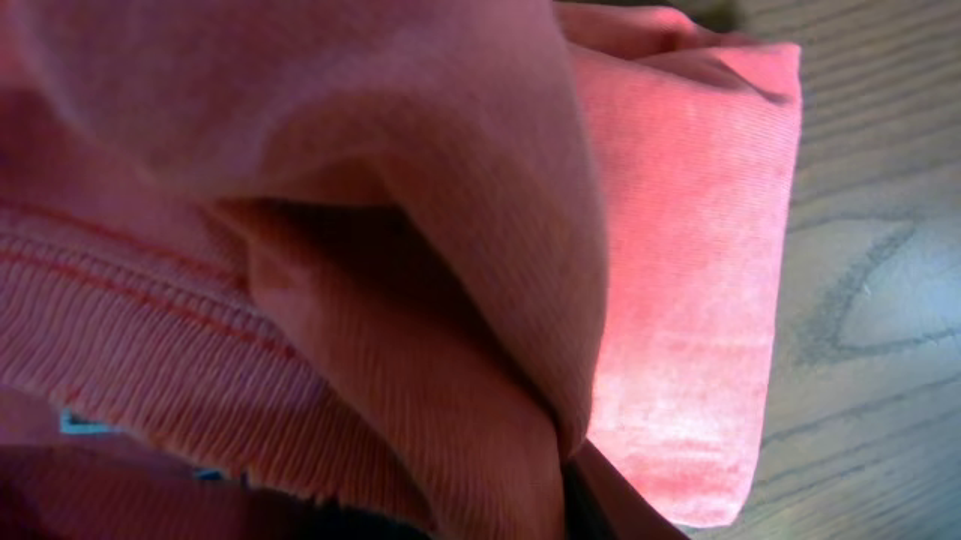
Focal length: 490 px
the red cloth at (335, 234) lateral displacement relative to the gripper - 0.023 m to the left
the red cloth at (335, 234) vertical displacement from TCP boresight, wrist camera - 0.043 m up
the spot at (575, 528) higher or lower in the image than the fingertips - lower
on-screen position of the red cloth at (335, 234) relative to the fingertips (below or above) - above
